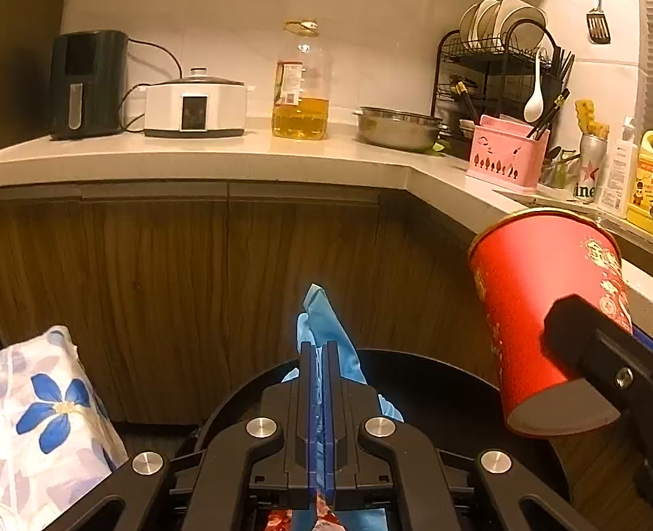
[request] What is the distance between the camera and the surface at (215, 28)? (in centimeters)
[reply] 93.4 centimeters
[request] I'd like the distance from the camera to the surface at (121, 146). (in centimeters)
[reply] 62.7 centimeters
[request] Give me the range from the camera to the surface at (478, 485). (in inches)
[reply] 2.4 inches
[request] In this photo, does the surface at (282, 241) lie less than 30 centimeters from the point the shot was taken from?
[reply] no
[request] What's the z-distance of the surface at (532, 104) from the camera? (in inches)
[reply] 30.5 inches
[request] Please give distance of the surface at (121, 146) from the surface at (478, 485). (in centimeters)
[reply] 76.8 centimeters
